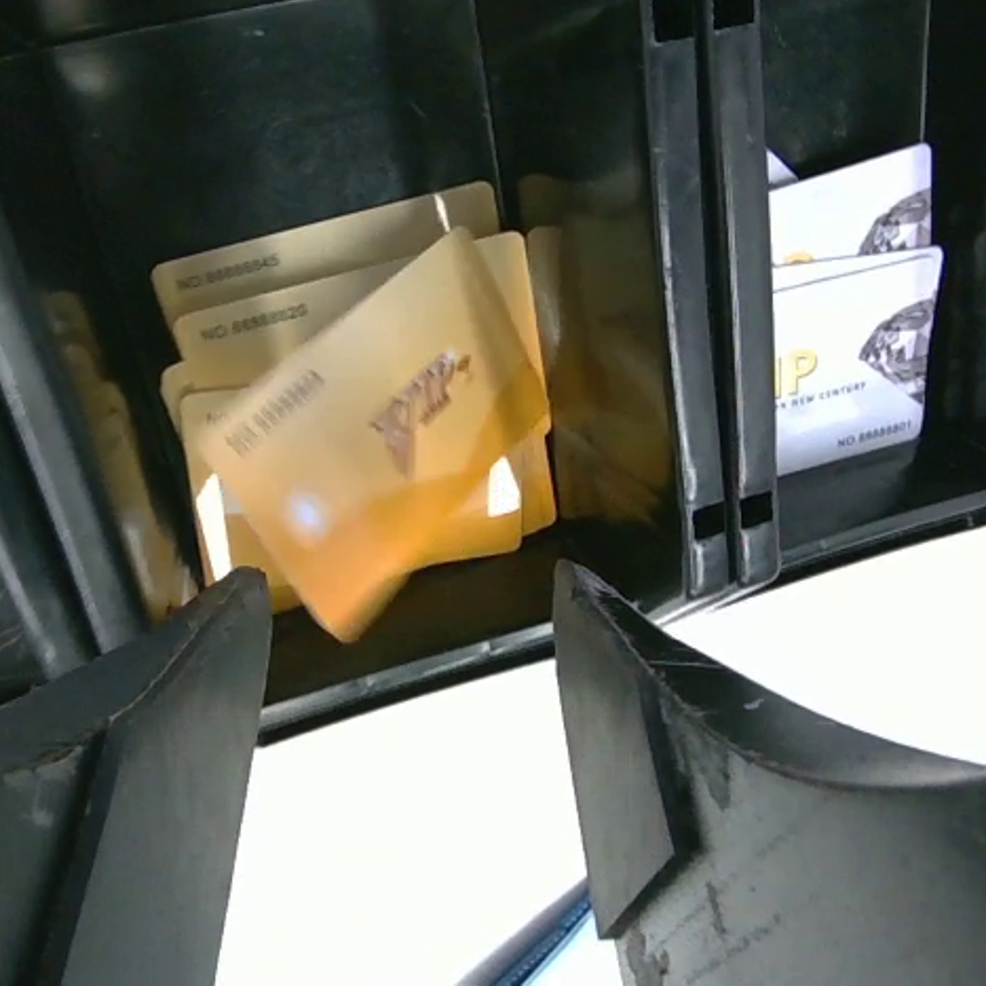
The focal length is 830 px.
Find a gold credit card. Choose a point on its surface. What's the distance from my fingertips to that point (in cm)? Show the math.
Where the fingertips would meet: pixel (408, 587), depth: about 14.9 cm
Gold credit card: pixel (347, 457), depth: about 19.7 cm
Ahead = object depth - fingertip depth = 19.7 - 14.9 = 4.8 cm
Right of the fingertips: about -1.4 cm
Down from the fingertips: about -2.5 cm
Total distance = sqrt(ahead^2 + right^2 + down^2) = sqrt(4.8^2 + (-1.4)^2 + (-2.5)^2) = 5.6 cm
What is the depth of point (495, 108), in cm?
19.7
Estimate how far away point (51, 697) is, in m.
0.087
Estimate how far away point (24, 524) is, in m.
0.133
